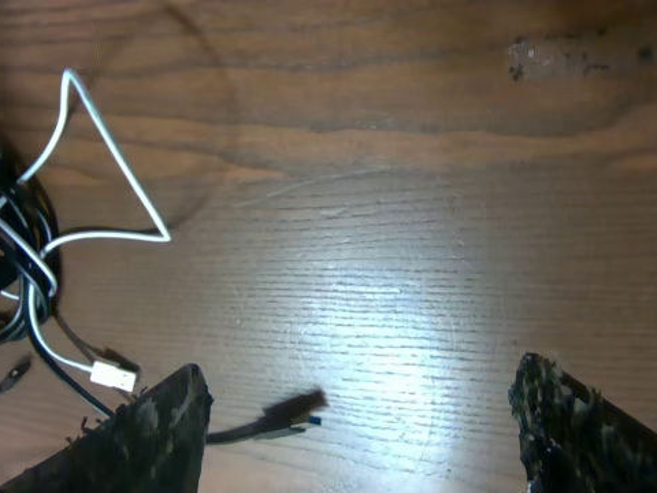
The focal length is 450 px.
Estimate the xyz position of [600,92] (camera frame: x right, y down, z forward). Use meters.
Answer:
(0.105, -0.059, 0.165)

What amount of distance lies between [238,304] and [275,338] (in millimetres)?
27

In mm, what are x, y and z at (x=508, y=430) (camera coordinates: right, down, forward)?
(91, 93, 220)

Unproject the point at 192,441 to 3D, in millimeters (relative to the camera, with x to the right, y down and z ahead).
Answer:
(-29, 41, 95)

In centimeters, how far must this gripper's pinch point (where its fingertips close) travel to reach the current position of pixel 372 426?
16.2

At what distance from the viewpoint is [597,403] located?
7.0 centimetres

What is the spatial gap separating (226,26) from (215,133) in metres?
0.047

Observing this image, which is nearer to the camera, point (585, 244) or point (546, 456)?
point (546, 456)

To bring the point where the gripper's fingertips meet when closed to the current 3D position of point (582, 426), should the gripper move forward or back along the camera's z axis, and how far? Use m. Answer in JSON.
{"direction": "back", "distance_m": 0.024}

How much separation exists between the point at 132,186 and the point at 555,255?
21.0 cm

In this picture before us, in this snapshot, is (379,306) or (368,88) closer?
(368,88)

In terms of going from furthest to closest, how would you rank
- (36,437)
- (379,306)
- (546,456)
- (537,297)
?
(36,437) → (379,306) → (537,297) → (546,456)

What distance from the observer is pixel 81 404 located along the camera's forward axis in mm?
302

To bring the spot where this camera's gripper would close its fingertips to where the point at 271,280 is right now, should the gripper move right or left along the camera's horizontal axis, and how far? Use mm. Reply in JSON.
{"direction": "left", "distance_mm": 34}

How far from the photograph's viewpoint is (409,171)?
0.638 ft

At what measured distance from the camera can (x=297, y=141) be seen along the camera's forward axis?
205mm

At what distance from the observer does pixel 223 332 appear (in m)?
0.251

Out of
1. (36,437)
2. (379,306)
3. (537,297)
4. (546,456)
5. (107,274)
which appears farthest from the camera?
(36,437)

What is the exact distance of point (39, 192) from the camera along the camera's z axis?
0.838ft

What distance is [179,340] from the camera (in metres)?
0.261

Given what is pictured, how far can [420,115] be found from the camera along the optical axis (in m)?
0.186

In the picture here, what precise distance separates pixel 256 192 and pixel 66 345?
17.4cm

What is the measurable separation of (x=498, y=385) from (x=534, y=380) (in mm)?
138

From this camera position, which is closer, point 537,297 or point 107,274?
point 537,297

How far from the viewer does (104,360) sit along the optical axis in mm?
283

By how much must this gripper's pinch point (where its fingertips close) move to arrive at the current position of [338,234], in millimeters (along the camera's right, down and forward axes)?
(1, -40, 118)

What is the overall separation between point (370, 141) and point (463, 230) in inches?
2.25
